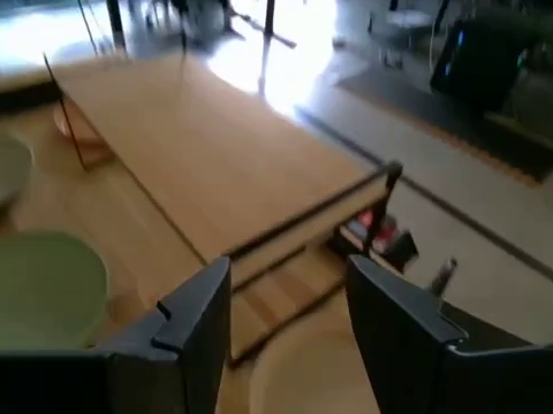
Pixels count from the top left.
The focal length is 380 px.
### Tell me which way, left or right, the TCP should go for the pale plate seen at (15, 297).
left

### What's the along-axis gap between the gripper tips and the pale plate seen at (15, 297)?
0.257 m

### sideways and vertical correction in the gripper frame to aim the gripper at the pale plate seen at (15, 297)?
0.279 m to the left and 0.185 m down

